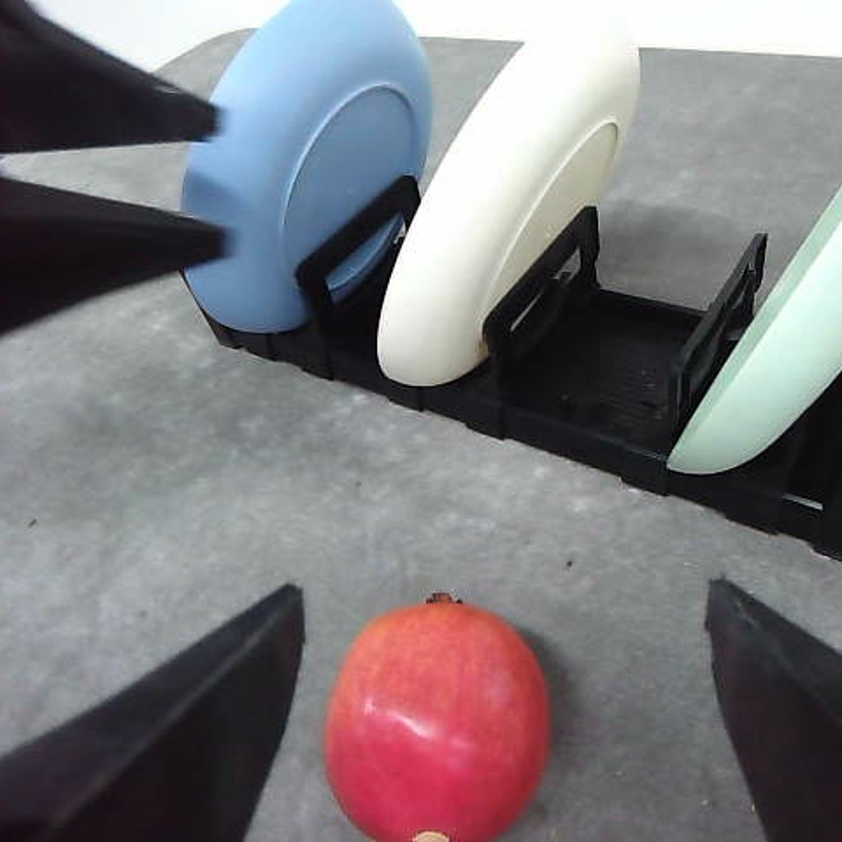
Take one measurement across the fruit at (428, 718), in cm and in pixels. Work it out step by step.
True size ≈ 7.3 cm
Edges: (327, 718), (548, 718)
Size in pixels = 548 − 327 = 221 px
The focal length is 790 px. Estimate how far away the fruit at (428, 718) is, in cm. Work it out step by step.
Depth = focal length × true size ÷ size in pixels = 790 × 7.3 ÷ 221 = 26.1 cm
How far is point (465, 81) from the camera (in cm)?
74.1
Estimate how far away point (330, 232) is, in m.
0.439
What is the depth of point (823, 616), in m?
0.318
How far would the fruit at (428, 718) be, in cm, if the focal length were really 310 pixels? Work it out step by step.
Depth = focal length × true size ÷ size in pixels = 310 × 7.3 ÷ 221 = 10.2 cm
